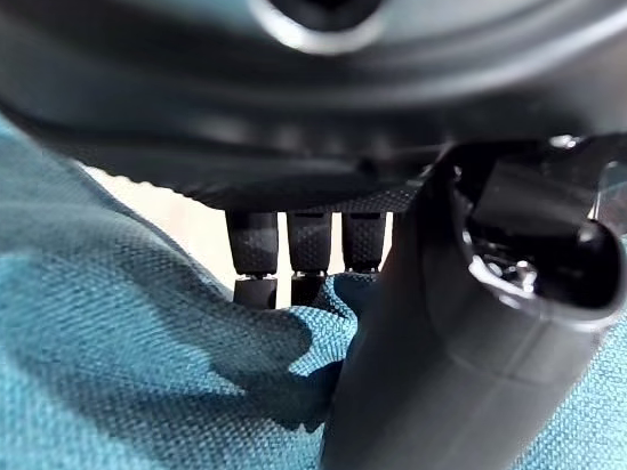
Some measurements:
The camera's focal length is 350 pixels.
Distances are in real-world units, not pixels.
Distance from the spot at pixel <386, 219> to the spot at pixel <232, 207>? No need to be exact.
7 cm.
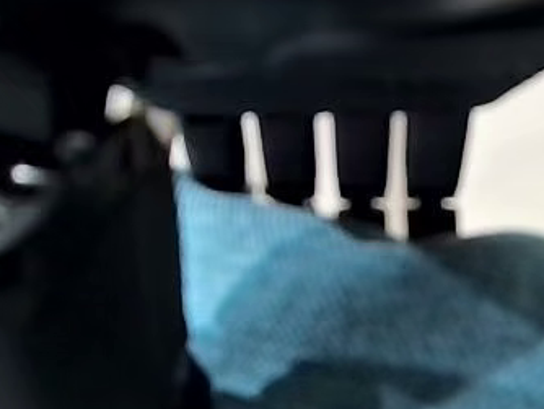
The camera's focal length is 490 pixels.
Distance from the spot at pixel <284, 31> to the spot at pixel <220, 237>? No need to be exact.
6 cm.
